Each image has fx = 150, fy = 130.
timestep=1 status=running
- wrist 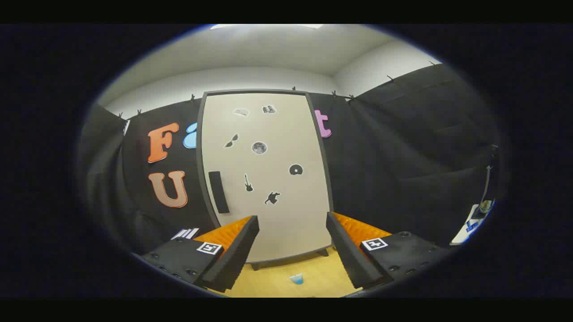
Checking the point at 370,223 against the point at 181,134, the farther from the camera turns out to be the point at 370,223.
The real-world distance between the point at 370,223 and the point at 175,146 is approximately 180.1 centimeters.
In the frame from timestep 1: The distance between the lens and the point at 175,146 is 88.2 centimeters.
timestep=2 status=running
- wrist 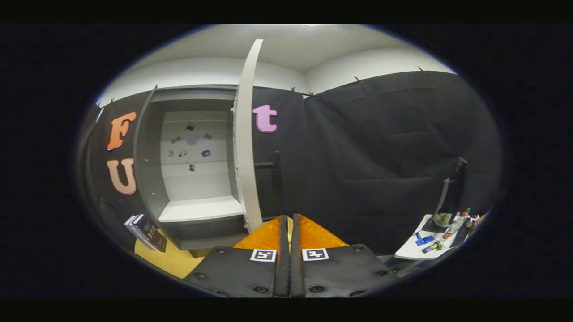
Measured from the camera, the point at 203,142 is 71.7 centimeters away.
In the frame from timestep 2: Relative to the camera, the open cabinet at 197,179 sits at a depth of 69.2 centimeters.
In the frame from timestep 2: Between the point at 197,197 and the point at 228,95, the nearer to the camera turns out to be the point at 228,95.
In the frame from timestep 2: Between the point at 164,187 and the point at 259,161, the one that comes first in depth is the point at 164,187.
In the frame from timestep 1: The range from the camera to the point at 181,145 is 90.4 centimeters.
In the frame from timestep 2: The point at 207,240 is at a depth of 57.1 centimeters.
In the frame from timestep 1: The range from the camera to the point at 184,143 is 91.1 centimeters.
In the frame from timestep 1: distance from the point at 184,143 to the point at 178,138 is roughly 8.5 centimeters
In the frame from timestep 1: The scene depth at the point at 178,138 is 90.1 centimeters.
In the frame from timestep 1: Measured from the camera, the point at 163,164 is 82.7 centimeters away.
